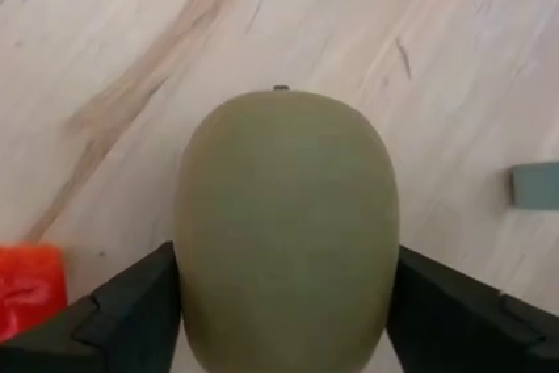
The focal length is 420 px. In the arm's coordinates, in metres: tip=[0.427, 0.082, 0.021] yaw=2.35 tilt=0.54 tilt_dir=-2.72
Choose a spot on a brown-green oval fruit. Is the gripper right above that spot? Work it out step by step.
Brown-green oval fruit: pixel (288, 216)
Going straight down, the gripper lands at: (276, 257)
Offset right in the image ≈ -0.006 m (as if seen from straight overhead; perspective puts the point's pixel right of the landing spot)
Offset up in the image ≈ 0.009 m
Image right, in the arm's axes = (cos(yaw), sin(yaw)) = (cos(2.35), sin(2.35)) = (-0.703, 0.711)
Image up, in the arm's axes = (-sin(yaw), cos(yaw)) = (-0.711, -0.703)
Move = offset right · image right + offset up · image up = -0.006 · (-0.703, 0.711) + 0.009 · (-0.711, -0.703) = (-0.002, -0.011) m
New position = tip + move = (0.427, 0.082) + (-0.002, -0.011) = (0.425, 0.071) m
Length of the move = √((-0.002)² + (-0.011)²) = 0.011 m
Lined up (within 0.02 m)? 0.011 < 0.02, so yes
